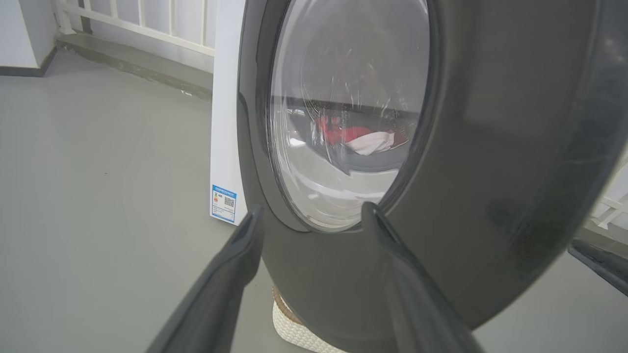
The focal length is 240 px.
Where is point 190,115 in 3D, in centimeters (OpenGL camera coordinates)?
(-55.2, 24.9, -107.7)

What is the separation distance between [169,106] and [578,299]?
1.78m

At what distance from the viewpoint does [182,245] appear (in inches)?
23.34

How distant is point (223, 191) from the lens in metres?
0.60

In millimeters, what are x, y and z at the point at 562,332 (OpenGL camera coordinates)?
(742, -479, -660)

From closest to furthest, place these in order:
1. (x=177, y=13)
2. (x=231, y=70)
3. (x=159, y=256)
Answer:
(x=231, y=70)
(x=159, y=256)
(x=177, y=13)

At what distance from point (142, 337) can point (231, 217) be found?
0.30 m

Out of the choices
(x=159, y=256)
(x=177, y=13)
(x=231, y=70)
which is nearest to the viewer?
(x=231, y=70)

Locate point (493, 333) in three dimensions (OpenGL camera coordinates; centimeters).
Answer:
(47.5, -43.0, -60.8)

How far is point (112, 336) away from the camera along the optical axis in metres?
0.41

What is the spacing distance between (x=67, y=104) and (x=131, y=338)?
3.347ft

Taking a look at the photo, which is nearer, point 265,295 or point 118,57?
point 265,295

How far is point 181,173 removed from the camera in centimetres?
79.0

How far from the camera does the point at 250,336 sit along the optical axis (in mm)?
475

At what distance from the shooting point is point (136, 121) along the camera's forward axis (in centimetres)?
94.6

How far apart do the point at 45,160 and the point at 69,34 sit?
3.288ft

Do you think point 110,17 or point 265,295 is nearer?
point 265,295

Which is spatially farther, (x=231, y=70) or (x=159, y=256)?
(x=159, y=256)

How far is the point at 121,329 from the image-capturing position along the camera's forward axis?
41.8 cm

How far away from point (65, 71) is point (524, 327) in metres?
2.11

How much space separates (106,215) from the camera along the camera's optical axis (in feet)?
1.95

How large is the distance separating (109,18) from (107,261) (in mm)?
1257

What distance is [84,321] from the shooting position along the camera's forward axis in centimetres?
41.0
